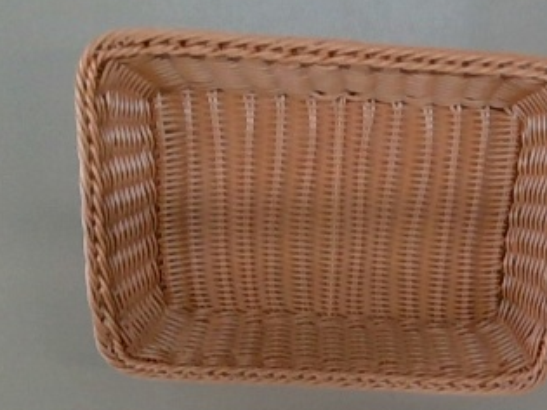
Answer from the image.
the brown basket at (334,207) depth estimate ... 52.2 cm
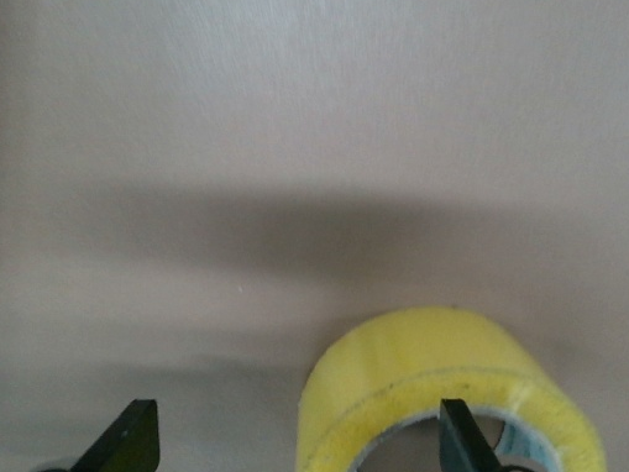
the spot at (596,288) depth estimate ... 19.4 cm
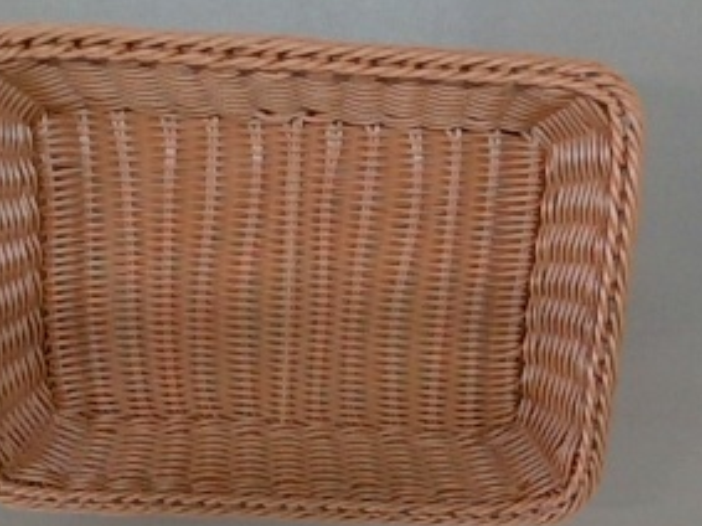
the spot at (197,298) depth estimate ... 54.0 cm
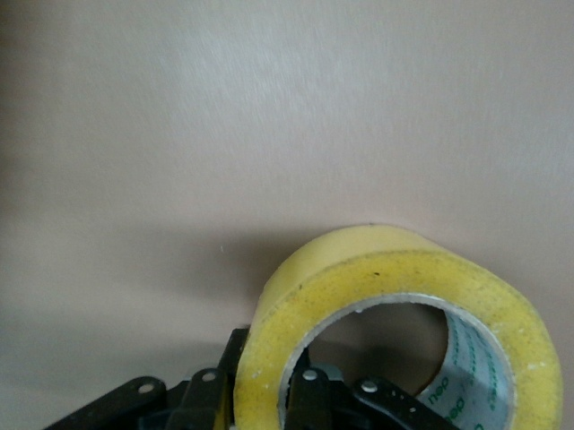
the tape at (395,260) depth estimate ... 10.8 cm
